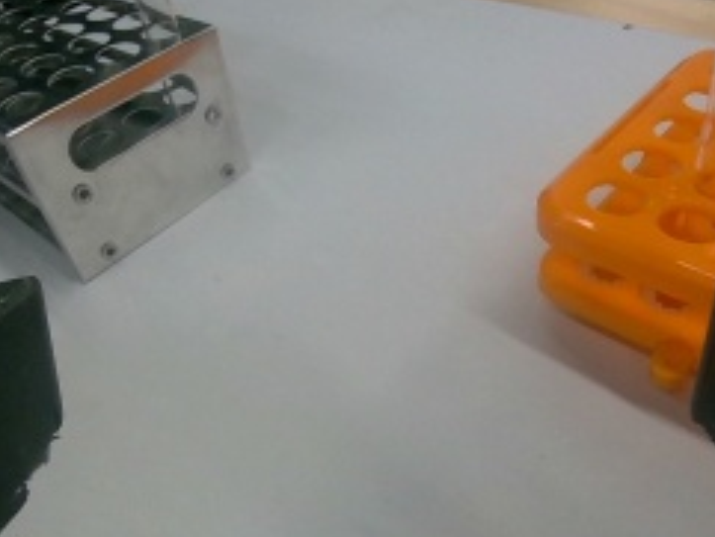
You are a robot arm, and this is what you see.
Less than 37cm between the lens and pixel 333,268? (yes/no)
Yes.
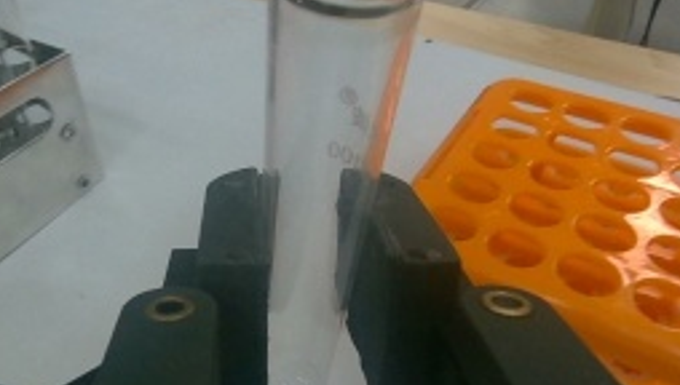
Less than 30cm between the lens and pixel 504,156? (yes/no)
Yes.
